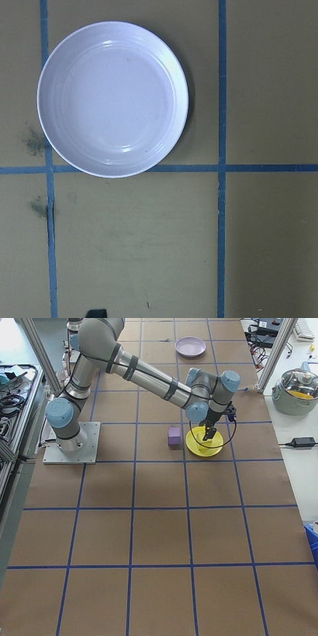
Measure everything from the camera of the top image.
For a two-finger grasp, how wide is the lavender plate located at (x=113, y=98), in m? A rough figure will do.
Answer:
That'd be about 0.20 m.
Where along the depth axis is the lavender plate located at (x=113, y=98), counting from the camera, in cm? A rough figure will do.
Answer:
49 cm.
